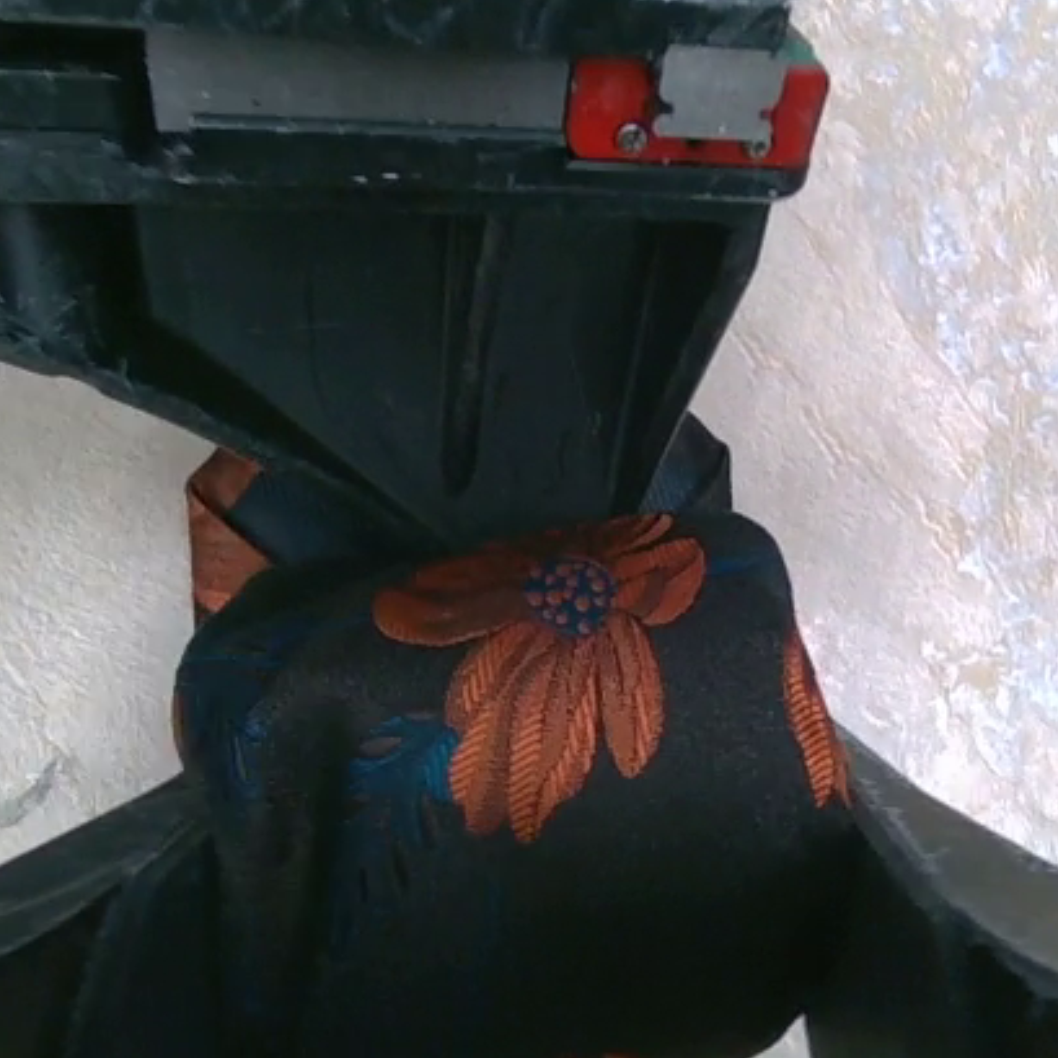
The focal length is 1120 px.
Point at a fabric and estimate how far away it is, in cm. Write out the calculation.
Position in the image: (510, 743)
Opposite edges: (220, 854), (844, 759)
Apparent span = sqrt((844 - 220)^2 + (854 - 759)^2) = 631 px
Real span: about 5.8 cm
Depth = focal length * real span / apparent span = 1120 * 5.8 / 631 = 10.3 cm
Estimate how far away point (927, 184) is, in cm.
19.7
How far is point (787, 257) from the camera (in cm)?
18.9
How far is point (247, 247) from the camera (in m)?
0.104
